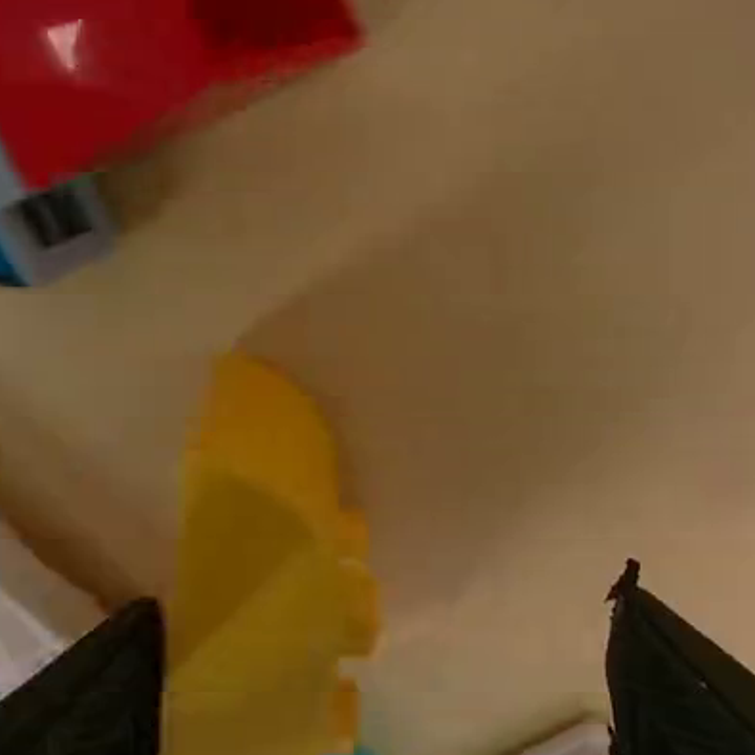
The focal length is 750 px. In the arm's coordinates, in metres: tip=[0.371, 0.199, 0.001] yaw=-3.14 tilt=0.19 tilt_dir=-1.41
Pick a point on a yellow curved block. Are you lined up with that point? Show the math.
Yellow curved block: pixel (274, 603)
Where the gripper would land: (393, 546)
Gap right in the picture ≈ -0.013 m
Gap up in the picture ≈ 0.010 m (measured parallel to the ground, though from here the point appears below the landing spot)
Picture right, in the arm's axes = (cos(yaw), sin(yaw)) = (cos(-3.14), sin(-3.14)) = (-1.000, -0.002)
Picture up, in the arm's axes = (-sin(yaw), cos(yaw)) = (0.002, -1.000)
Move = gap right × picture right + gap up × picture up = -0.013 × (-1.000, -0.002) + 0.010 × (0.002, -1.000) = (0.013, -0.010) m
Target = tip + move = (0.371, 0.199) + (0.013, -0.010) = (0.384, 0.189) m
Distance to move = √(0.013² + (-0.010)²) = 0.016 m
Lined up (within 0.02 m)? 0.016 < 0.02, so yes
